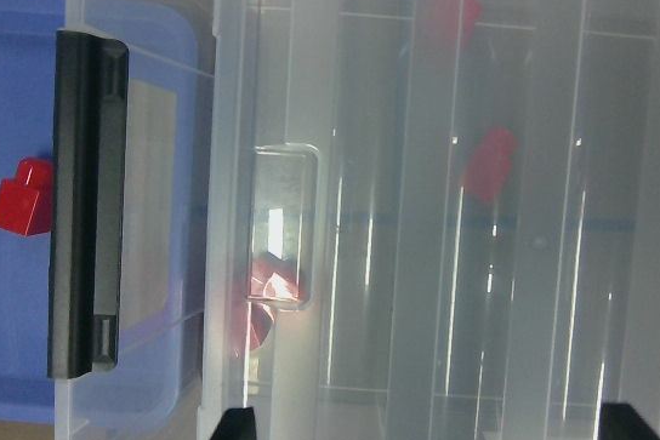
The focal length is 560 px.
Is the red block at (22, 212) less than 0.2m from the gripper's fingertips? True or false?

false

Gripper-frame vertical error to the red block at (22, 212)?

up: 0.028m

